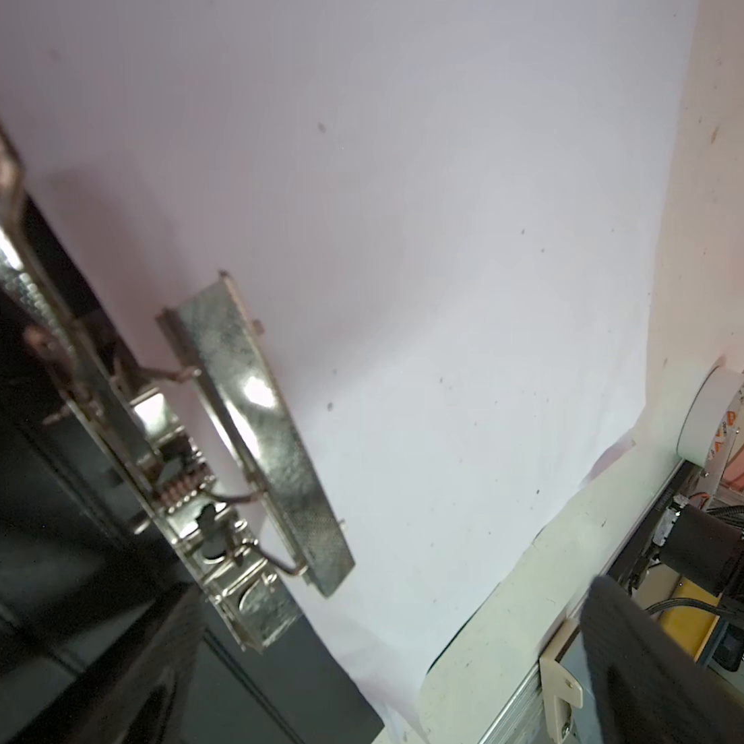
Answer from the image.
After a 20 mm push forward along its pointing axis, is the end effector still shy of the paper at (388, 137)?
Yes.
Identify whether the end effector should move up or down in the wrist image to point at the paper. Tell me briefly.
Direction: up.
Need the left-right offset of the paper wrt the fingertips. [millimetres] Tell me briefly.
2 mm right, approximately.
